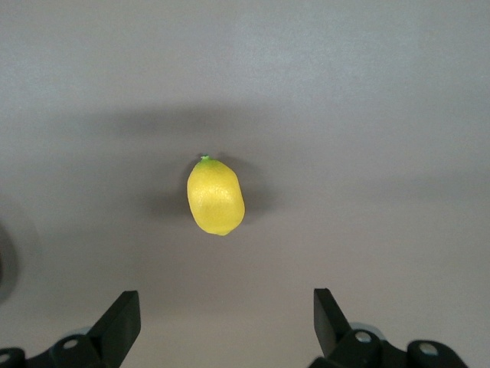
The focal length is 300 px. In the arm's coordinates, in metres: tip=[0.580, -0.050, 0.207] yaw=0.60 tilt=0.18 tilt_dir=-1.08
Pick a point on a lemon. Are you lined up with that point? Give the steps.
Lemon: pixel (217, 205)
Going straight down, the gripper lands at: (238, 196)
Offset right in the image: about -0.021 m
Offset up in the image: about -0.005 m
Image right, in the arm's axes = (cos(yaw), sin(yaw)) = (cos(0.60), sin(0.60)) = (0.825, 0.565)
Image up, in the arm's axes = (-sin(yaw), cos(yaw)) = (-0.565, 0.825)
Move = offset right * image right + offset up * image up = -0.021 * (0.825, 0.565) + (-0.005) * (-0.565, 0.825) = (-0.015, -0.016) m
New position = tip + move = (0.580, -0.050) + (-0.015, -0.016) = (0.565, -0.066) m
Length of the move = sqrt((-0.015)^2 + (-0.016)^2) = 0.022 m
Lined up (within 0.02 m)? 0.022 >= 0.02, so no
